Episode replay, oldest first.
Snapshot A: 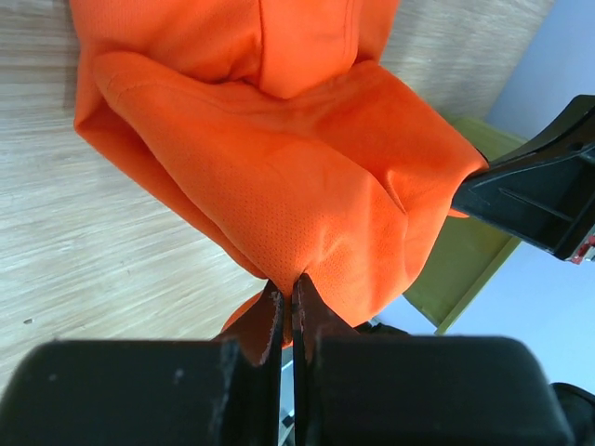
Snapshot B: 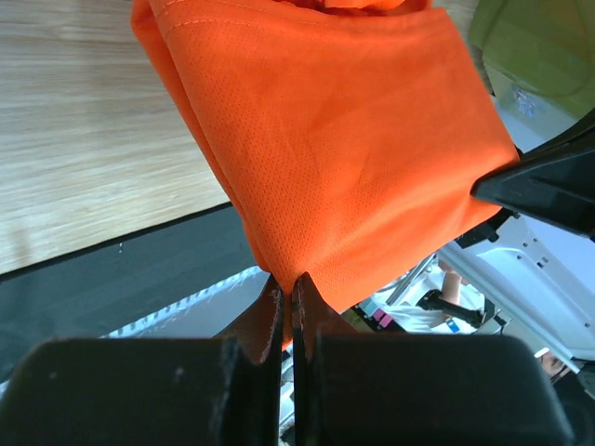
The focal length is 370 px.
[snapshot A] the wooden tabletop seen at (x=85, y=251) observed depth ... 21 cm
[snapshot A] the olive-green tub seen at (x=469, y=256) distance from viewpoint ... 42 cm
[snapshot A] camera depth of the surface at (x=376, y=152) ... 21 cm
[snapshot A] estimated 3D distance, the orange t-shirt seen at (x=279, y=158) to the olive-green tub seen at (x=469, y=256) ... 35 cm
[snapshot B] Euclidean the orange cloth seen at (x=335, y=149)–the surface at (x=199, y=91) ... 6 cm
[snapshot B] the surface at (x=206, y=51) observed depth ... 13 cm
